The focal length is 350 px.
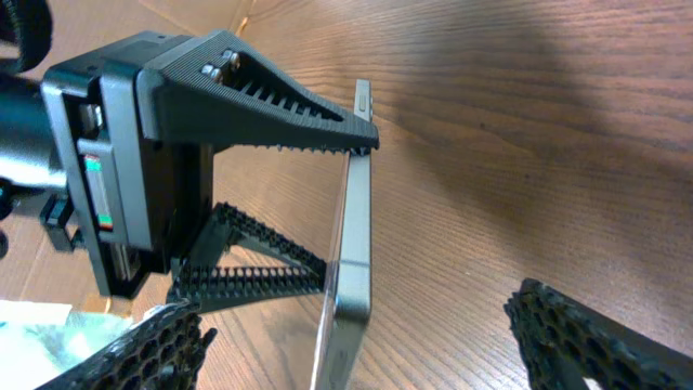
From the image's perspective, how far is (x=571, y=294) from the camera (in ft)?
0.594

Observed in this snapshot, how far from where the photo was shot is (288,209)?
40.1 centimetres

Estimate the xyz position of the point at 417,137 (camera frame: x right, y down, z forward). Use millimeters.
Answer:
(61, -46, 291)

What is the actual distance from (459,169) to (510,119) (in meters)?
0.047

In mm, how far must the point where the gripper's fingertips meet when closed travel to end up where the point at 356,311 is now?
23

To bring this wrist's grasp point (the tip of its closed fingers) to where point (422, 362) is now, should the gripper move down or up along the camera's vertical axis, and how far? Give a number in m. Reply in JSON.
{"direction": "down", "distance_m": 0.076}

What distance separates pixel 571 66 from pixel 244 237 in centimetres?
22.2

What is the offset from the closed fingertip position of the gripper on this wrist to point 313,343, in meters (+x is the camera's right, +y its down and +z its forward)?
(-0.026, 0.097, 0.212)

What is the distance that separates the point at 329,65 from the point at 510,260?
0.318 meters

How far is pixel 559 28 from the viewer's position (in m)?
0.230

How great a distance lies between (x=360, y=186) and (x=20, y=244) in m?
0.756

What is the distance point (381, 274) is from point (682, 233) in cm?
17.7

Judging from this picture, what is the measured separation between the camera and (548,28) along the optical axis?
0.772 feet

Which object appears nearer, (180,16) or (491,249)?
(491,249)

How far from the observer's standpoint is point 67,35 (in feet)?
1.883

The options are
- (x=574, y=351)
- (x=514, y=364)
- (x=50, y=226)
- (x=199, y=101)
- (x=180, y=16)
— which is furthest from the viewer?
(x=180, y=16)

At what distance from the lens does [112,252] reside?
0.136m

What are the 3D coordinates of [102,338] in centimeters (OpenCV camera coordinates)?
(-50.6, 30.5, 73.0)

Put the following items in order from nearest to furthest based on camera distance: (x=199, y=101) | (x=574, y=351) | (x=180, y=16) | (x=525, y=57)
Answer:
(x=574, y=351), (x=199, y=101), (x=525, y=57), (x=180, y=16)

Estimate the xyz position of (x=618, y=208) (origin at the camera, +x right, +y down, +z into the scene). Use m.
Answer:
(0.141, 0.008, 0.177)

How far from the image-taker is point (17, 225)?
594mm

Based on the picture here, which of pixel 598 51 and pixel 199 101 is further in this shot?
pixel 598 51

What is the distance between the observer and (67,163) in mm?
108

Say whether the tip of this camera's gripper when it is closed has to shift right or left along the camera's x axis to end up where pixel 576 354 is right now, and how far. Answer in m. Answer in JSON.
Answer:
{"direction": "right", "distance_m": 0.046}

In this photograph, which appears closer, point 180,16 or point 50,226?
point 50,226

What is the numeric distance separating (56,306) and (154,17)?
574 mm

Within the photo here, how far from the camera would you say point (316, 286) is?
0.173 metres
